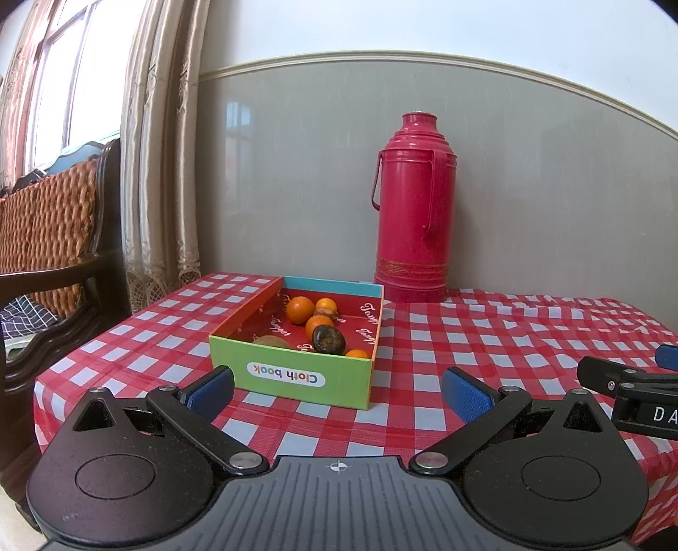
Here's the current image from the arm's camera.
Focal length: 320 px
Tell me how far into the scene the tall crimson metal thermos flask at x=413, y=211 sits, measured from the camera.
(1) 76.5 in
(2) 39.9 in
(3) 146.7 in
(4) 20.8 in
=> 4
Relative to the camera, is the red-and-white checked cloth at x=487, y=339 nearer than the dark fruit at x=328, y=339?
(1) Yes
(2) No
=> 2
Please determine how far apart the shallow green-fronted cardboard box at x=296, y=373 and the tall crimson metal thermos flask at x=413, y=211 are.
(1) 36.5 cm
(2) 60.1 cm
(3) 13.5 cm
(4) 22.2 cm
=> 1
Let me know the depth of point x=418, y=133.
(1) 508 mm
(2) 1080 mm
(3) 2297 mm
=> 1
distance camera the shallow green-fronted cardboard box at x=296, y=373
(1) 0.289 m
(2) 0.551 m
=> 1
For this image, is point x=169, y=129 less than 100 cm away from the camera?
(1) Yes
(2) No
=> 1
